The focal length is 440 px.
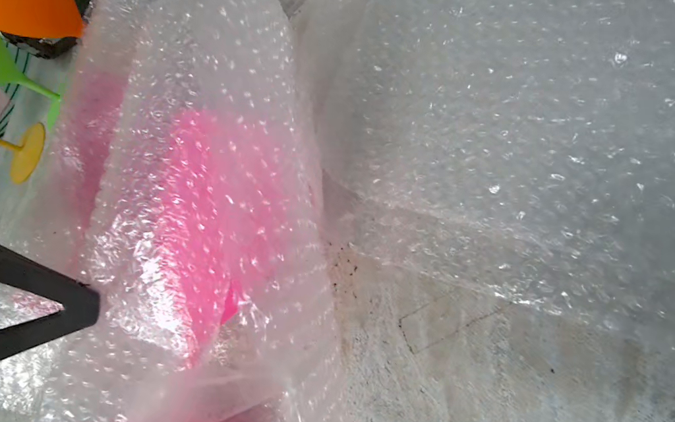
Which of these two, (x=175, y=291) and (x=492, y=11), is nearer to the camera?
(x=175, y=291)

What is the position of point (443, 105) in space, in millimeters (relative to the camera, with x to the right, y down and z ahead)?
(59, -55, 251)

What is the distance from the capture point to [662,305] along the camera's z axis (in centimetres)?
17.9

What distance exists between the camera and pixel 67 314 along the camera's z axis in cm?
21.7

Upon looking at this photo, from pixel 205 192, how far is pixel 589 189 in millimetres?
181

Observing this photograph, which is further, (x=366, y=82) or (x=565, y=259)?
(x=366, y=82)

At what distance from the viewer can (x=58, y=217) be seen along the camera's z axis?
1.006 ft

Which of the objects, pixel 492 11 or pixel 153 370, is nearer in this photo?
pixel 153 370

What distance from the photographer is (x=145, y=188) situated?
228 mm

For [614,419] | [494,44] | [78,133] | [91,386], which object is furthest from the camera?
[78,133]

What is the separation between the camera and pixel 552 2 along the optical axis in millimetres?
236

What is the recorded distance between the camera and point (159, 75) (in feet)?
0.776

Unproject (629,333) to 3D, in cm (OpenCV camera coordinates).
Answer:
(11.7, 4.6, 18.2)

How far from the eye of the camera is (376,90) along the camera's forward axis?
10.93 inches

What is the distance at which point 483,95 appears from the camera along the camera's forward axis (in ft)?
0.790

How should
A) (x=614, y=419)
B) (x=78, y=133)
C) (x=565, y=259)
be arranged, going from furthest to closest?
(x=78, y=133), (x=565, y=259), (x=614, y=419)

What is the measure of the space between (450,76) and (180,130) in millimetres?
151

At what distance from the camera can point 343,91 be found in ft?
0.959

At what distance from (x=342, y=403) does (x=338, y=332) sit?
34mm

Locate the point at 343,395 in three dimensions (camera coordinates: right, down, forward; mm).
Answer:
(3, 91, 233)

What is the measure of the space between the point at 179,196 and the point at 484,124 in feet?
0.532

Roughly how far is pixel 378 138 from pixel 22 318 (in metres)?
0.208
